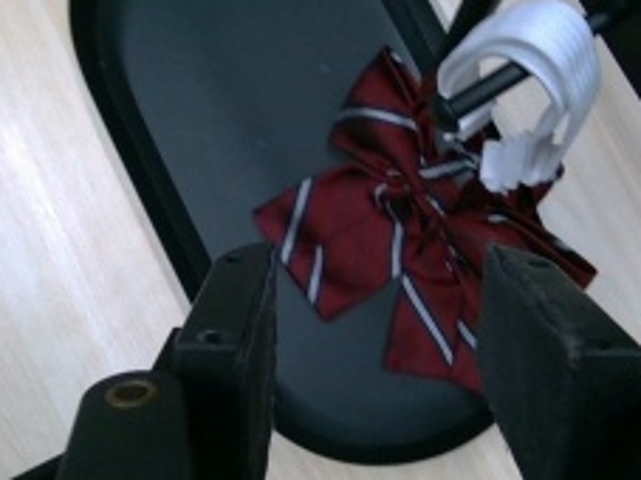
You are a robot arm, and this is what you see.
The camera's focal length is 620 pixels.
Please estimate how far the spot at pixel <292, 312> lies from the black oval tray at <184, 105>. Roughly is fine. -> About 11 cm
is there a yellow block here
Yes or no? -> No
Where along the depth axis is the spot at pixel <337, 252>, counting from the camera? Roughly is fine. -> About 29 cm
